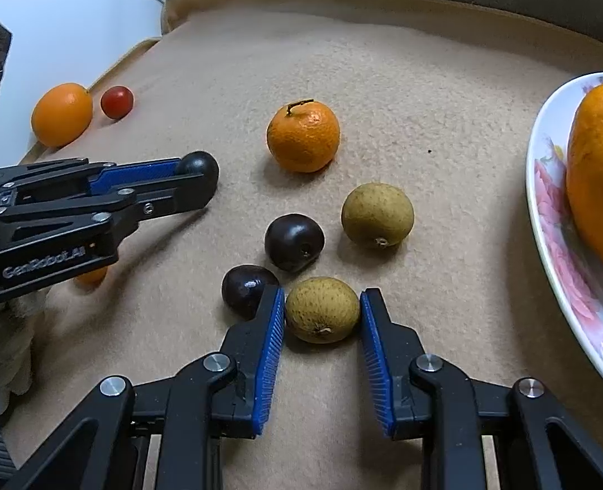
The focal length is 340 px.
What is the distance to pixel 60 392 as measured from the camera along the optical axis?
0.482ft

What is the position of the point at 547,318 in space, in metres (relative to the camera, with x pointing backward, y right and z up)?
(-0.103, 0.091, -0.030)

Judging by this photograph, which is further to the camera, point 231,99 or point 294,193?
point 231,99

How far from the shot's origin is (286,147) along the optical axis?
15.8 cm

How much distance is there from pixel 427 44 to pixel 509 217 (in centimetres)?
14.3

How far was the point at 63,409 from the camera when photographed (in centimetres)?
14.1

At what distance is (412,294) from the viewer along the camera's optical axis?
0.417 ft

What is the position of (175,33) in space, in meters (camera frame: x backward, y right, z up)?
(-0.343, -0.159, 0.253)

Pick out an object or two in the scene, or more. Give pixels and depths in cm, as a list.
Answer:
- tan longan (322, 309): 11.5 cm
- stemmed mandarin (303, 136): 15.3 cm

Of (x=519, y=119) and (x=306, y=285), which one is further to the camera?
(x=519, y=119)

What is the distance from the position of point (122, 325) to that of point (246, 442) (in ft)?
0.292

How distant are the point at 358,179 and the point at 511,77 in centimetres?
11.9

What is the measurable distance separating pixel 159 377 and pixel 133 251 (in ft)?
0.256

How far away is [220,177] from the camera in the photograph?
0.628ft

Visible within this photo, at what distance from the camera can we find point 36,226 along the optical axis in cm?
9.9

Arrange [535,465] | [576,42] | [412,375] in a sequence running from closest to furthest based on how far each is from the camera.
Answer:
[535,465]
[412,375]
[576,42]

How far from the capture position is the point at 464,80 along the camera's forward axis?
17.2cm

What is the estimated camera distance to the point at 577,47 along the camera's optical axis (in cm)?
14.0
